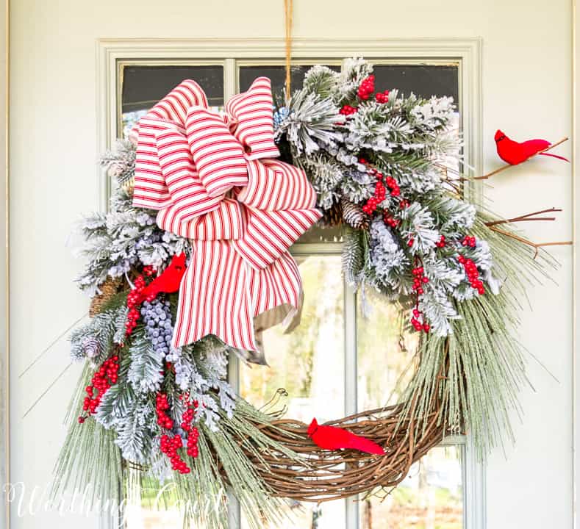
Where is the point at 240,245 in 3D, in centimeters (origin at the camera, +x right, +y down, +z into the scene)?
(-8, -3, 82)

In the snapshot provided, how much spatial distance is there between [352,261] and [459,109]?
366 mm

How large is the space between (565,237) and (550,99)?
25 cm

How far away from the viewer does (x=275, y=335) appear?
38.7 inches

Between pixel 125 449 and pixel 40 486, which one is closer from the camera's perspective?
pixel 125 449

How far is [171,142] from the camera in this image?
0.78m

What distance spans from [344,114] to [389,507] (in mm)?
711

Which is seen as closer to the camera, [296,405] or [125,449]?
[125,449]

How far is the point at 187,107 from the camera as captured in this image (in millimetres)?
835

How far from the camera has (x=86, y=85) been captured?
964mm

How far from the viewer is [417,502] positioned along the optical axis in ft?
3.27

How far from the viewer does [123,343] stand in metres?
0.81

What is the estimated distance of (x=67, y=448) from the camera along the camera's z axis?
0.86 meters

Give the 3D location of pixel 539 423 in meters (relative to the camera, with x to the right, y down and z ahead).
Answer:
(0.46, 0.29, 0.98)

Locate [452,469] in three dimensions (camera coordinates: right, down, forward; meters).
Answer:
(0.30, 0.38, 0.99)

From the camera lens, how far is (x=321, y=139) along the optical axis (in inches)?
31.9

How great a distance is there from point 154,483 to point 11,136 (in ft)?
2.21

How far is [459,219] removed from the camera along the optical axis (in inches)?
32.4

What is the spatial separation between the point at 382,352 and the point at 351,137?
0.40m

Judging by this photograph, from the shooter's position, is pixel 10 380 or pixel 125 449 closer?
pixel 125 449

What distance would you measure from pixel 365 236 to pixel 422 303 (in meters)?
0.14
